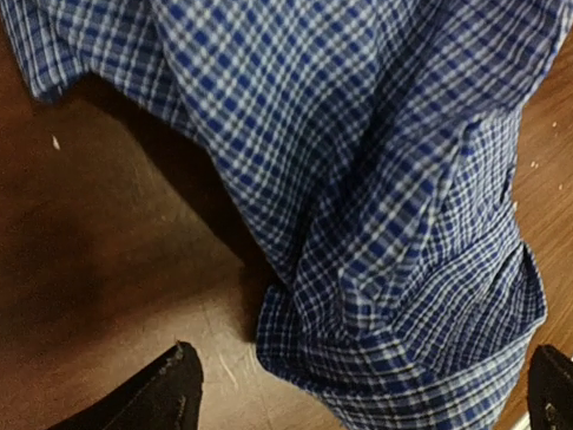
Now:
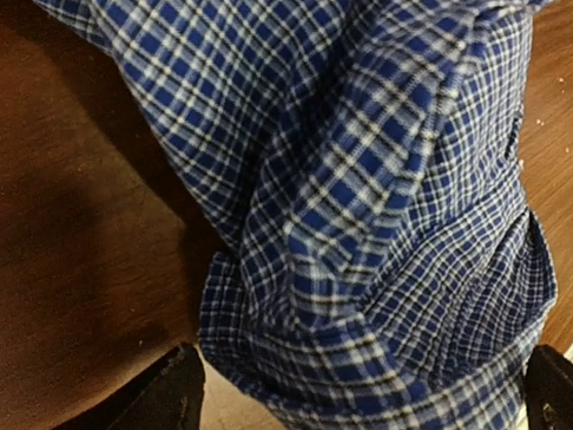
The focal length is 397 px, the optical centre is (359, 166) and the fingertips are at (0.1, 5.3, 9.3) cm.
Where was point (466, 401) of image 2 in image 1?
[461, 386]
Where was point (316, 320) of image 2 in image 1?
[360, 332]
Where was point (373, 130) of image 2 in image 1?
[396, 208]
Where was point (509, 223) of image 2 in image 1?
[505, 257]
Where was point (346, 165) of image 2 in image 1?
[379, 231]
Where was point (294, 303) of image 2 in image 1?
[344, 321]
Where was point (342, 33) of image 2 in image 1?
[371, 124]
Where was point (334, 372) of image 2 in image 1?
[372, 366]
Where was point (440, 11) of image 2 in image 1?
[442, 114]
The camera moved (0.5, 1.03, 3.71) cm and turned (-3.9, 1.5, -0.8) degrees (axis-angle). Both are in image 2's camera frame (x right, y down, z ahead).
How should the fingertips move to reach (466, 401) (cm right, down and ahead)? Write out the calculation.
Match in image 1: (461, 386)
Lens distortion: too large to triangulate
Depth by eye: about 8.2 cm
Right of the camera: about 2.5 cm
Down from the camera: about 5.6 cm
From the fingertips = (right, down, depth) - fingertips = (2.5, 5.6, 8.2) - (0.1, 5.3, 9.3) = (2.4, 0.3, -1.1) cm
Is that point where the fingertips would close? maybe
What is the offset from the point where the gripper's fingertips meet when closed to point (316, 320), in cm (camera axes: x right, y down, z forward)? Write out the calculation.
Match in image 1: (360, 332)
Lens distortion: small
With the camera's turn undone = (360, 332) rotated by (3.9, -1.5, 0.8) degrees = (348, 301)
Parallax in x = 348 - 316 = 32 px
Pixels from centre = 348 - 359 = -11 px
Depth = (focal length * move right - pixels from centre * move ahead) / parallax = (397 * 0.5 - (-11) * 3.71) / 32 = (198.5 - (-40.81)) / 32 = 239.31 / 32 = 7.5 cm
Right of the camera: about -0.9 cm
Down from the camera: about 3.1 cm
From the fingertips = (right, down, depth) - fingertips = (-0.9, 3.1, 7.5) - (0.1, 5.3, 9.3) = (-1.0, -2.2, -1.8) cm
Is that point where the fingertips would close? no
